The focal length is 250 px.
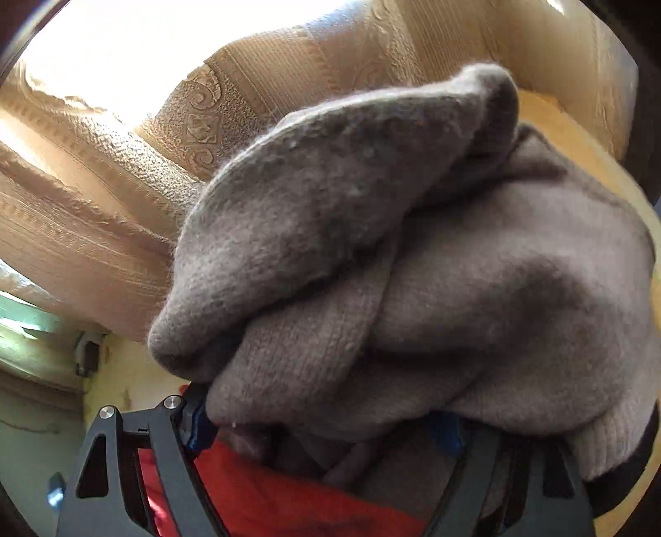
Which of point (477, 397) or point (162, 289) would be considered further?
point (162, 289)

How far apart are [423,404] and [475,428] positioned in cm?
2.2

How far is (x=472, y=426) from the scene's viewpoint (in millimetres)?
62

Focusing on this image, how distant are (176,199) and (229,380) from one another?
0.578ft

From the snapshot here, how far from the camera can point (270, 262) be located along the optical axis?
0.054m

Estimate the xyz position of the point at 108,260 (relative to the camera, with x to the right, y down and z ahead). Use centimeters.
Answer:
(-17.2, -1.7, 14.8)

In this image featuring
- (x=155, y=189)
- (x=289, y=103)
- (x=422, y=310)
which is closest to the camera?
(x=422, y=310)

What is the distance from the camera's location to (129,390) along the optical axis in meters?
0.320

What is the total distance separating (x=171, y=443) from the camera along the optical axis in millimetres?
52

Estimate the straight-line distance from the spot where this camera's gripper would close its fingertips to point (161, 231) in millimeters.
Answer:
164

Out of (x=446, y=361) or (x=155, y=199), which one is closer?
(x=446, y=361)

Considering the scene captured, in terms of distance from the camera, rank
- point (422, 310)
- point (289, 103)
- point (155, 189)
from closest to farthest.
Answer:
point (422, 310) < point (155, 189) < point (289, 103)

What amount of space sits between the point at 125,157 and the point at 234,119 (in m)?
0.111

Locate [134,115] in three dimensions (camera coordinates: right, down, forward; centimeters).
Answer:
(-17.4, -15.2, 14.7)

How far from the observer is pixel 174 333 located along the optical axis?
0.061 meters

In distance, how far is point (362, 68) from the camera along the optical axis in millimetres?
172

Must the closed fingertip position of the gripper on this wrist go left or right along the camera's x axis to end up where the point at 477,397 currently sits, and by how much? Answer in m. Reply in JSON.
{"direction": "right", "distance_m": 0.044}

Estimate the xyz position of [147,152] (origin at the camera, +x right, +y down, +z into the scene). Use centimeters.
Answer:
(-14.2, -10.3, 14.9)

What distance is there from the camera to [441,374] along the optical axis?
0.207ft

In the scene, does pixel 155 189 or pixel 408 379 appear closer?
pixel 408 379

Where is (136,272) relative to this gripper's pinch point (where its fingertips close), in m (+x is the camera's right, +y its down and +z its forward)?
(-0.160, -0.044, 0.044)

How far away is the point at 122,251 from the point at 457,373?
22.4 cm

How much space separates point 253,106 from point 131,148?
11.6 cm

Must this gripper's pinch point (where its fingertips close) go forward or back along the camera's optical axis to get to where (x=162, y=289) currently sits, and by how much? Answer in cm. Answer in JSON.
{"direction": "forward", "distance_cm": 7.3}

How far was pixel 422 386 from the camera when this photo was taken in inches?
2.54

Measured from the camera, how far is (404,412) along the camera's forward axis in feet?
0.213

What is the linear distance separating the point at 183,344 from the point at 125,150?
167 mm
